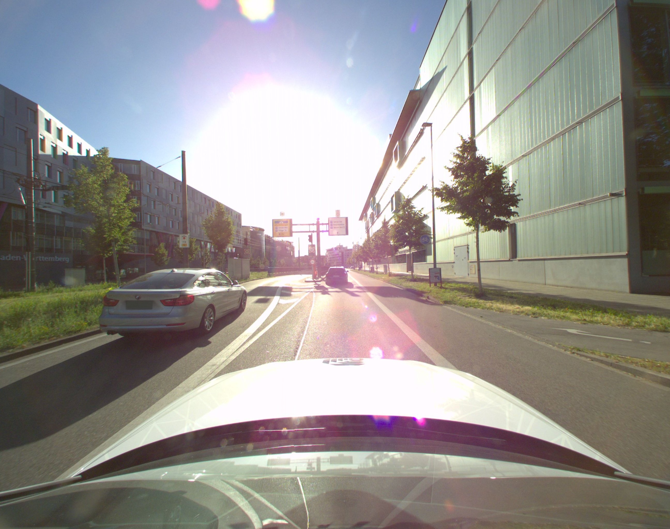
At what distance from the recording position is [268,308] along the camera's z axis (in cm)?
900

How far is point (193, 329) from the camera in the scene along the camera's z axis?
5.18 meters

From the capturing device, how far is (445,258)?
25808mm

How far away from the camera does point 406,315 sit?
7.63m

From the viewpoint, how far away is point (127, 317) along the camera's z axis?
397 cm

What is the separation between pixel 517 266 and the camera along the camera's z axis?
15.3m

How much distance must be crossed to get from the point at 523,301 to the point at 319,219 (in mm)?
25940

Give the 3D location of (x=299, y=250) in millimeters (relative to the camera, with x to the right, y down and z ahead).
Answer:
(-11271, -3500, 70417)

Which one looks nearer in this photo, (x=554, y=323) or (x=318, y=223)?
(x=554, y=323)

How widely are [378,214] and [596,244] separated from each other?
190 feet

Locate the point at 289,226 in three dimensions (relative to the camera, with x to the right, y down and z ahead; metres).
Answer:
(-6.35, -4.53, 31.83)

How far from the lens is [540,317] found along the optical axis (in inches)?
267

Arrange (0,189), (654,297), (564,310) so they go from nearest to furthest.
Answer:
(564,310) → (654,297) → (0,189)

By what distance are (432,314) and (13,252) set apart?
5714cm

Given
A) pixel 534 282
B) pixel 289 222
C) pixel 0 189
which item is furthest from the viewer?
pixel 0 189

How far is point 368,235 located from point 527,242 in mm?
35750

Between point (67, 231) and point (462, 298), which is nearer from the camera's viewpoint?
point (462, 298)

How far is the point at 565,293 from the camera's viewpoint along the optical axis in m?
10.2

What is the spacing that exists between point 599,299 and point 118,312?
13.0 metres

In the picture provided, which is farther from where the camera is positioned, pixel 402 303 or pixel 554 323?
pixel 402 303

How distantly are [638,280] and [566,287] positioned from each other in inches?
89.9

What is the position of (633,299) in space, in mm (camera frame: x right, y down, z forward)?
(9470, 1153, 8083)

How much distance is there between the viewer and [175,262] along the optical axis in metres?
71.5
